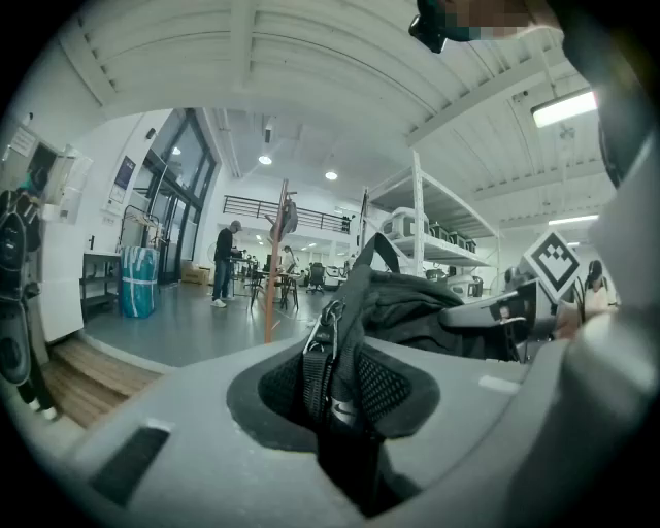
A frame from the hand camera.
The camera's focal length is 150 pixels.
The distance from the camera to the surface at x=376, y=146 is 1.55 m.
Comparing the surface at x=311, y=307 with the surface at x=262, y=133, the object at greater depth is the surface at x=262, y=133.
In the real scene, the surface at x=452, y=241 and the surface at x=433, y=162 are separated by 1.43 m, point to point.
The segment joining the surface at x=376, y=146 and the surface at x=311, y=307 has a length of 3.24 m.
